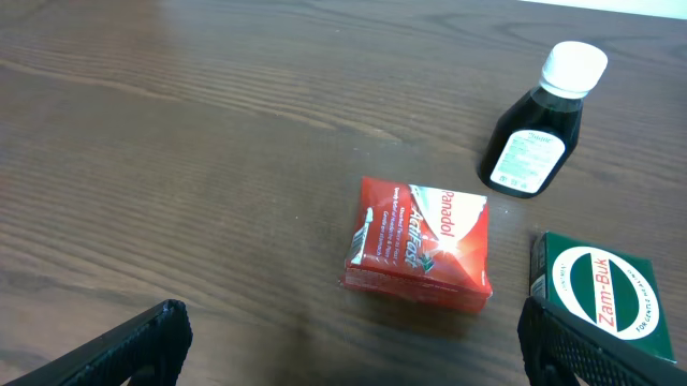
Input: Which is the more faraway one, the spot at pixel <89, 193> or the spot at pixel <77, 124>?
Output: The spot at pixel <77, 124>.
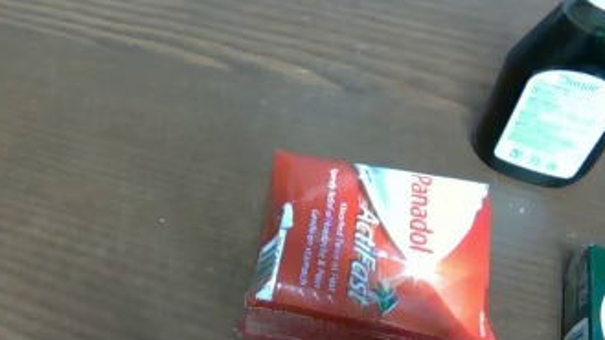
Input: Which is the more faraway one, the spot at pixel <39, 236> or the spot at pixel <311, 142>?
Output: The spot at pixel <311, 142>.
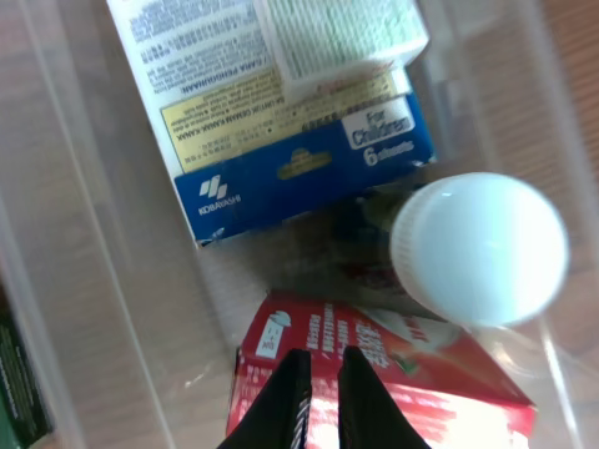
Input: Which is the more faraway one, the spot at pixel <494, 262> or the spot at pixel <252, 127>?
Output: The spot at pixel <252, 127>.
